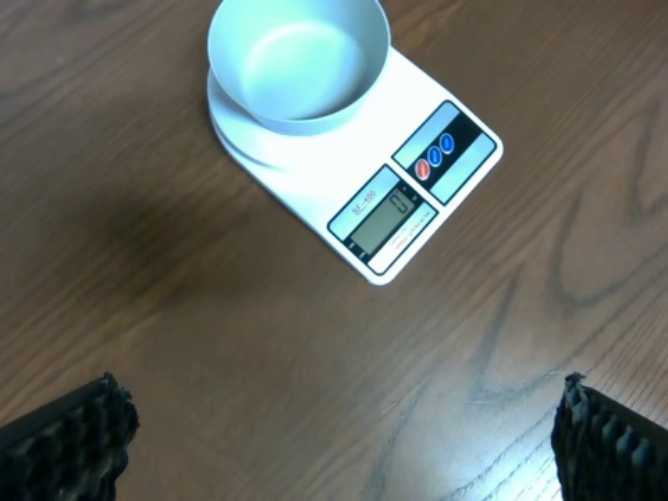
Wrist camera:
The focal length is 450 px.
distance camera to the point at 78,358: 34.0 cm
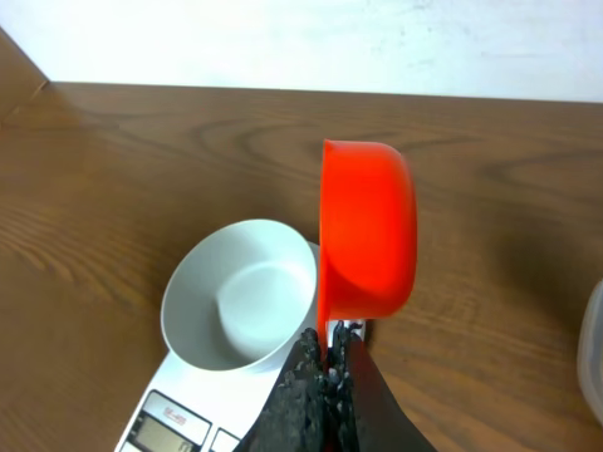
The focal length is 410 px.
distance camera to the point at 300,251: 30.8 cm
